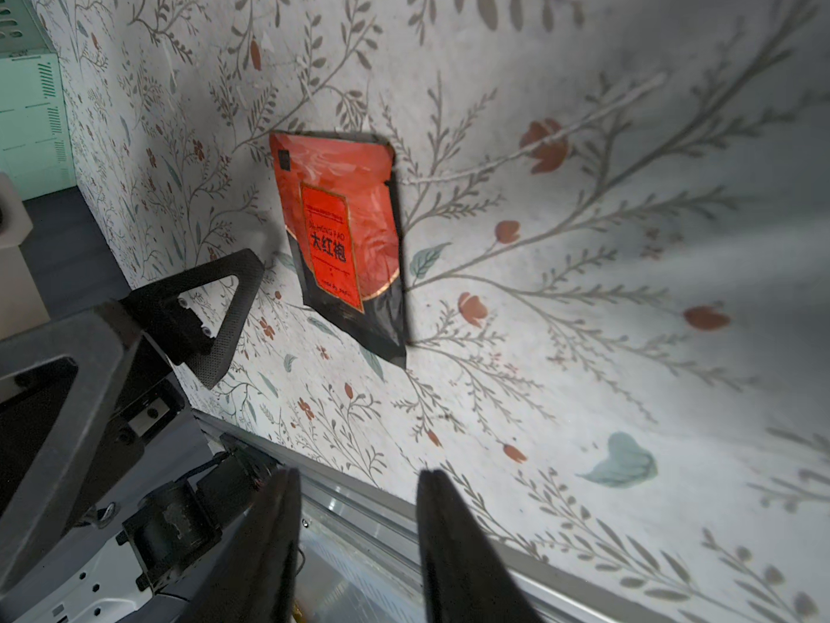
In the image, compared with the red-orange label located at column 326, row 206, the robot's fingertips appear lower.
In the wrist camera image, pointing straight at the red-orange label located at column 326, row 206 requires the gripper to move up.
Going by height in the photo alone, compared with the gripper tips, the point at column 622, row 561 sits lower.
